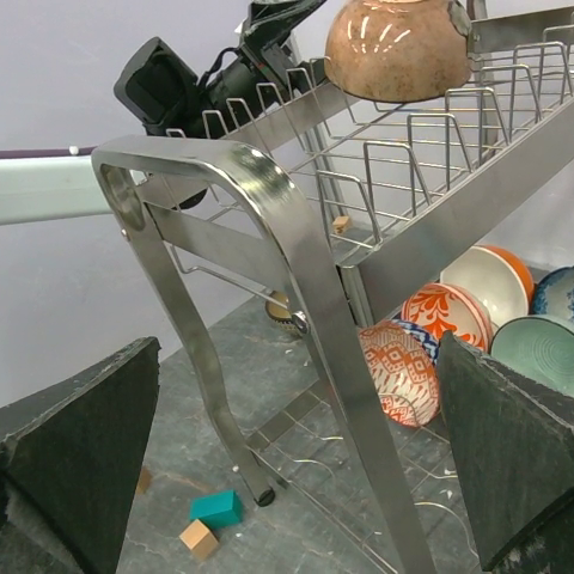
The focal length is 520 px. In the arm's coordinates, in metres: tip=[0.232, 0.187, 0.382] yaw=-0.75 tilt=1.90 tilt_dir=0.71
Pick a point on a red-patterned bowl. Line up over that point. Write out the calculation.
Red-patterned bowl: pixel (401, 367)
Spot straight below the gripper: below the picture
Offset right in the picture ≈ 0.022 m
Offset up in the picture ≈ 0.330 m
Picture right, in the arm's axes = (cos(yaw), sin(yaw)) = (cos(-0.75), sin(-0.75)) = (0.732, -0.682)
Picture up, in the arm's axes = (-sin(yaw), cos(yaw)) = (0.682, 0.732)
Move = offset right × picture right + offset up × picture up = 0.022 × (0.732, -0.682) + 0.330 × (0.682, 0.732) = (0.241, 0.227) m
Goal = tip + move = (0.232, 0.187) + (0.241, 0.227) = (0.473, 0.414) m
Distance to move = √(0.241² + 0.227²) = 0.331 m
Lined up already (within 0.02 m)? 0.331 ≥ 0.02, so no
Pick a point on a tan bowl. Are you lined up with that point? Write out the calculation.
Tan bowl: pixel (398, 62)
Spot straight below the gripper: below the picture
Offset right in the picture ≈ 0.083 m
Offset up in the picture ≈ 0.308 m
Picture right, in the arm's axes = (cos(yaw), sin(yaw)) = (cos(-0.75), sin(-0.75)) = (0.732, -0.682)
Picture up, in the arm's axes = (-sin(yaw), cos(yaw)) = (0.682, 0.732)
Move = offset right × picture right + offset up × picture up = 0.083 × (0.732, -0.682) + 0.308 × (0.682, 0.732) = (0.271, 0.169) m
Goal = tip + move = (0.232, 0.187) + (0.271, 0.169) = (0.503, 0.356) m
Distance to move = √(0.271² + 0.169²) = 0.319 m
Lined up (within 0.02 m)? 0.319 ≥ 0.02, so no
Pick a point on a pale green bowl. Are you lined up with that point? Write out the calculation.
Pale green bowl: pixel (545, 347)
Spot straight below the gripper: below the picture
Offset right in the picture ≈ 0.154 m
Offset up in the picture ≈ 0.256 m
Picture right, in the arm's axes = (cos(yaw), sin(yaw)) = (cos(-0.75), sin(-0.75)) = (0.732, -0.682)
Picture up, in the arm's axes = (-sin(yaw), cos(yaw)) = (0.682, 0.732)
Move = offset right × picture right + offset up × picture up = 0.154 × (0.732, -0.682) + 0.256 × (0.682, 0.732) = (0.287, 0.082) m
Goal = tip + move = (0.232, 0.187) + (0.287, 0.082) = (0.519, 0.269) m
Distance to move = √(0.287² + 0.082²) = 0.298 m
Lined up (within 0.02 m)? 0.298 ≥ 0.02, so no
